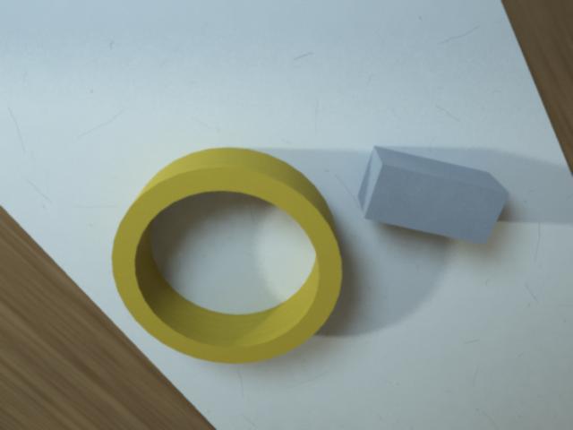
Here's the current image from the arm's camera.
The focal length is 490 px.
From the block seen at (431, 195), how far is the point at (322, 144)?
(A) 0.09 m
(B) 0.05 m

(B) 0.05 m

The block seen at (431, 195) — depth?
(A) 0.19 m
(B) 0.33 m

(A) 0.19 m

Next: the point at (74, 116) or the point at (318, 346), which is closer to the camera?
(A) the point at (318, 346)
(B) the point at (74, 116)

(B) the point at (74, 116)

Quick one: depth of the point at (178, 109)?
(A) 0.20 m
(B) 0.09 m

(A) 0.20 m

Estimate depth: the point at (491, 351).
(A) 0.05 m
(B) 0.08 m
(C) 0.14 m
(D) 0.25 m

(D) 0.25 m

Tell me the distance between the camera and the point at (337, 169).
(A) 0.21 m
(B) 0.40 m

(A) 0.21 m

